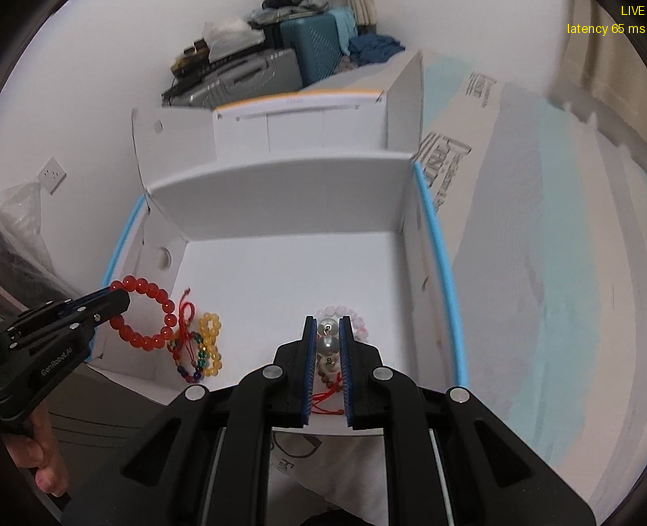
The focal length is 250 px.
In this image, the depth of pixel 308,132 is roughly 41.7 centimetres.
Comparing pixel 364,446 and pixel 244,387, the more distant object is pixel 364,446.
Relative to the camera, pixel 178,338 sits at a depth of 26.8 centimetres.
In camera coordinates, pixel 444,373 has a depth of 14.5 centimetres.
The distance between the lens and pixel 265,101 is 38.8 centimetres.
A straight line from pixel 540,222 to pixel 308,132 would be 45.0 centimetres long.
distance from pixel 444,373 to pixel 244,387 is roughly 13.6 centimetres
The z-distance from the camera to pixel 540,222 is 31.0 centimetres.
